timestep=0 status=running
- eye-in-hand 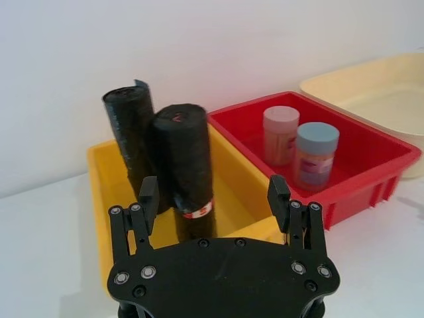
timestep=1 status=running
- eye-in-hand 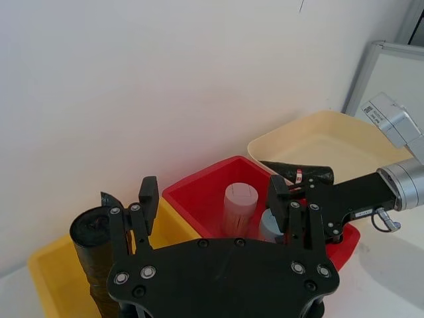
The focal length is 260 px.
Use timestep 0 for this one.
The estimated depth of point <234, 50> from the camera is 46 centimeters.
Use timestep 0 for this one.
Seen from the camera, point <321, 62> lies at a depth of 57 centimeters.
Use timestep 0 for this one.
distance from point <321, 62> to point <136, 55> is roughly 40 centimeters
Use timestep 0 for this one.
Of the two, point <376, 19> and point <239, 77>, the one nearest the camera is point <239, 77>.
